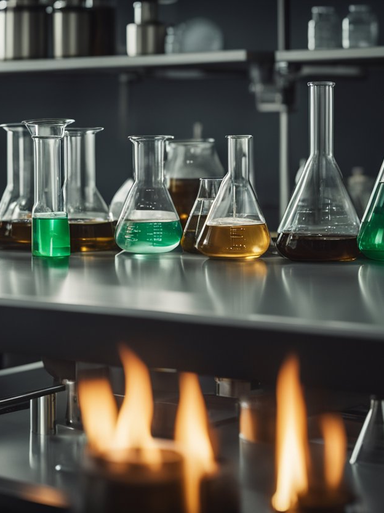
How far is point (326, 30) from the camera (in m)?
2.656
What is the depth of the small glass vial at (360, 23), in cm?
260.9
